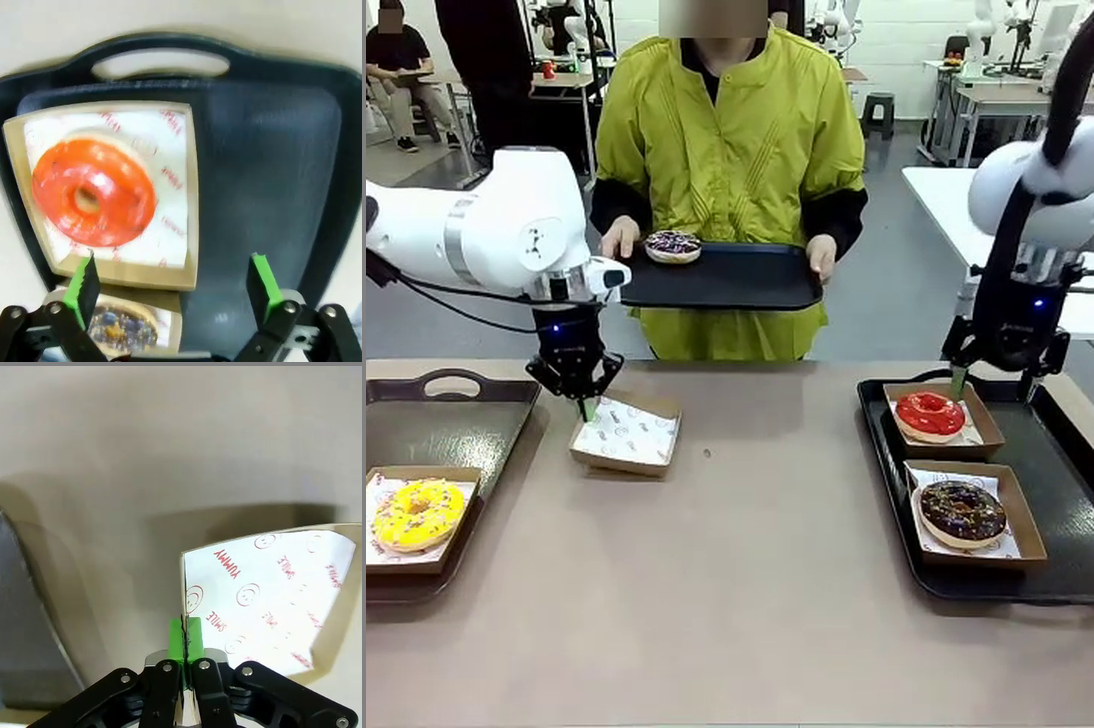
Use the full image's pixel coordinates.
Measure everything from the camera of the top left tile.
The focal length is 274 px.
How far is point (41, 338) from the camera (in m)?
0.09
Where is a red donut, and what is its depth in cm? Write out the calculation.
Position in the image: (93, 191)
Edge pixels: (42, 156), (144, 229)
Size in the image = sqrt((144 - 42)^2 + (229 - 156)^2) = 125 px
Physical size ≈ 8.9 cm
Depth = focal length * physical size / size in the image = 274 * 8.9 / 125 = 19.5 cm
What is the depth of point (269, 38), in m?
0.15
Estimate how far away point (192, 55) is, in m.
0.16
